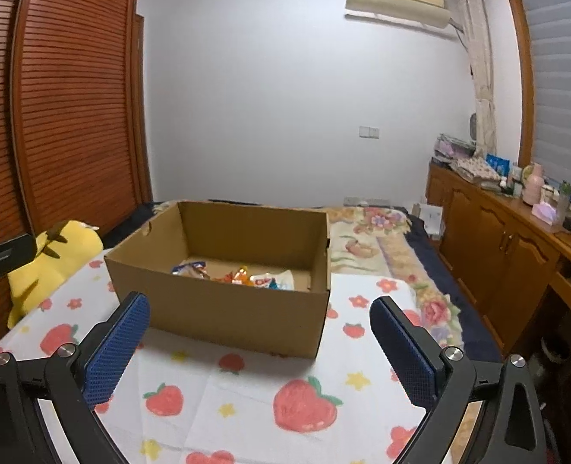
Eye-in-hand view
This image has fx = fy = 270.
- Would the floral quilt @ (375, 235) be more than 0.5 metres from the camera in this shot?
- Yes.
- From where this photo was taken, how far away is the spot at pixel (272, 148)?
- 209.4 centimetres.
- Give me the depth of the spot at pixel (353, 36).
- 163.0 centimetres.
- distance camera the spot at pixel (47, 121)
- 58.7 centimetres.
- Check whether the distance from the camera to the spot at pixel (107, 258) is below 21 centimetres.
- No.
